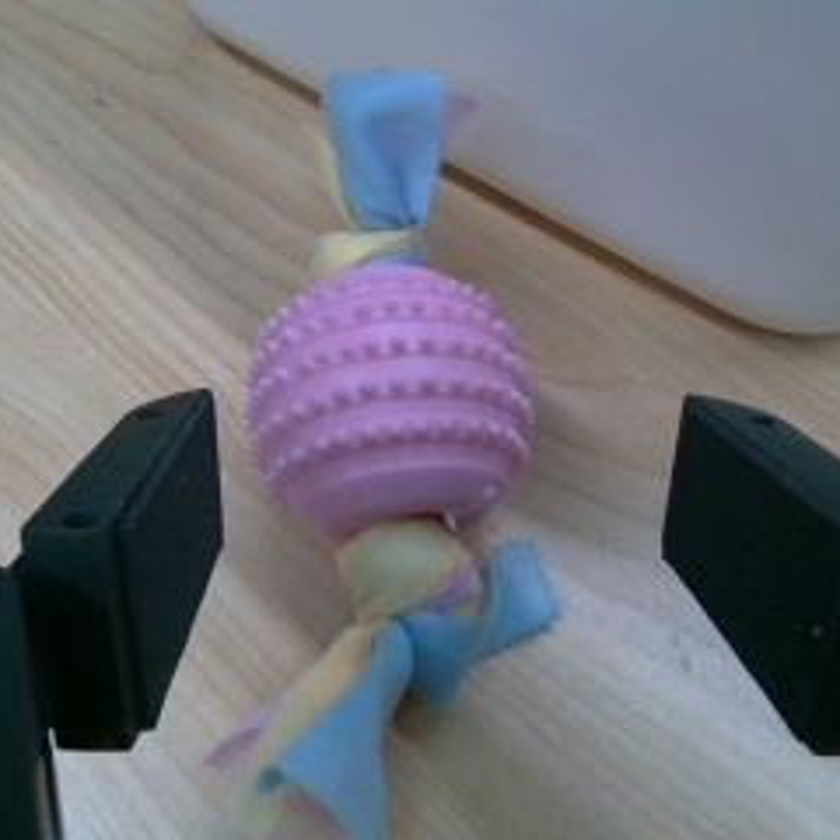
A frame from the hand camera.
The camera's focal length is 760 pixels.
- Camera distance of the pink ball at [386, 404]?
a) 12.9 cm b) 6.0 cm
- a
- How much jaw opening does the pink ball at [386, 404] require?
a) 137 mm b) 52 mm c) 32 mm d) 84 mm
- b
